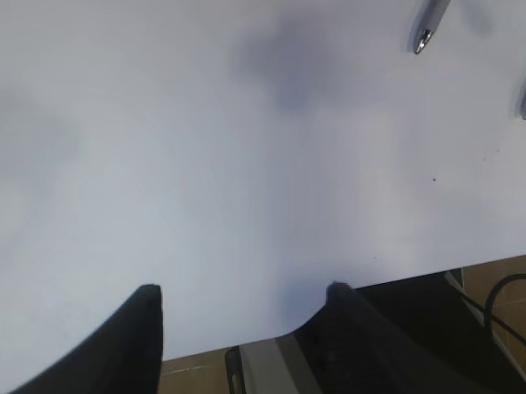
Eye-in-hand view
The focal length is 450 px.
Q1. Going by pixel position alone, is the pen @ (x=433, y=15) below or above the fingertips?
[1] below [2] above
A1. [2] above

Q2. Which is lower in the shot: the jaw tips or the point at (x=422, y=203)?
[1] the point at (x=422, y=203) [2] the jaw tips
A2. [2] the jaw tips

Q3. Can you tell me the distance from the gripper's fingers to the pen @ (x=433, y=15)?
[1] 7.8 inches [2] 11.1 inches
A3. [2] 11.1 inches

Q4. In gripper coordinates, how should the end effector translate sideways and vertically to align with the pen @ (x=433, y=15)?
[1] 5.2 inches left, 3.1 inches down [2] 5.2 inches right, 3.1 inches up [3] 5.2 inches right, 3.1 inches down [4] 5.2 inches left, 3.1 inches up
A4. [2] 5.2 inches right, 3.1 inches up

